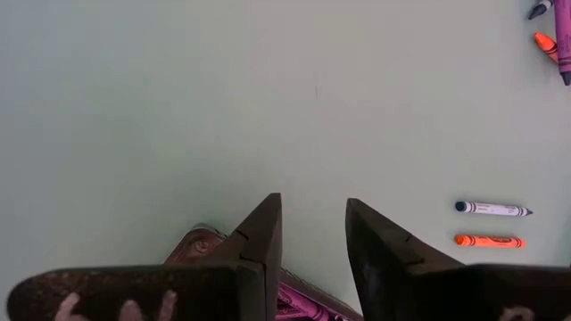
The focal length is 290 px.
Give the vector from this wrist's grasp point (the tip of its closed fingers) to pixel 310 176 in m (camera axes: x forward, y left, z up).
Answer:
(0.086, -0.005, 0.009)

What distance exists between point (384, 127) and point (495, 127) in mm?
112

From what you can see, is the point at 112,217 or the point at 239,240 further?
the point at 112,217

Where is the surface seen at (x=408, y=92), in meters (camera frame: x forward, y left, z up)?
(0.209, -0.087, 0.051)

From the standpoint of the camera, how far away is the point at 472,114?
232 mm

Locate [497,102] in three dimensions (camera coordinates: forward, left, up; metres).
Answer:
(0.239, -0.175, 0.050)

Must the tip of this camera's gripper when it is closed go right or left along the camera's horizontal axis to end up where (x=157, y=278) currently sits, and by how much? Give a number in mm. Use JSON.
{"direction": "left", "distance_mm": 27}

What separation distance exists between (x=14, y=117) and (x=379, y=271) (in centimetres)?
17.9

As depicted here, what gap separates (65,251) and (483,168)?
30.5cm

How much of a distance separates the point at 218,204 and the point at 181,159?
0.115 ft

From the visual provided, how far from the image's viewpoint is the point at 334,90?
0.627ft

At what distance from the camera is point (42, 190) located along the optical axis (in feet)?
0.488

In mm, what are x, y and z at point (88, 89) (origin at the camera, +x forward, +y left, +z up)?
(149, 103, 38)

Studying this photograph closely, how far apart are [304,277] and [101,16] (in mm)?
198

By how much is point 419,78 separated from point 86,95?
8.30 inches

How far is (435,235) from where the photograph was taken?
24.0 centimetres

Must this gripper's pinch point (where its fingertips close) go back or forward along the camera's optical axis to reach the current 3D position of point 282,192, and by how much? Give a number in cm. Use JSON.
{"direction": "forward", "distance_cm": 8.1}

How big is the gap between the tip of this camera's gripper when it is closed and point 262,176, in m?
0.081

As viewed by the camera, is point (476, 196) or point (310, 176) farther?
point (476, 196)

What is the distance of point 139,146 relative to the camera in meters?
0.160

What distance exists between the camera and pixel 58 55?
0.143 m

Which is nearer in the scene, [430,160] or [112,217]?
[112,217]

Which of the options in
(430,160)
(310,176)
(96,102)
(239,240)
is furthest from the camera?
(430,160)

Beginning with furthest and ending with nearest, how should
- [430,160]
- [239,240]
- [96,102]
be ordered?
[430,160], [96,102], [239,240]

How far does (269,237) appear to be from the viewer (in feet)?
0.240

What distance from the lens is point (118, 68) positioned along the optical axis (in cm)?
15.2

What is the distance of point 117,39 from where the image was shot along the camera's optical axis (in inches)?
5.91
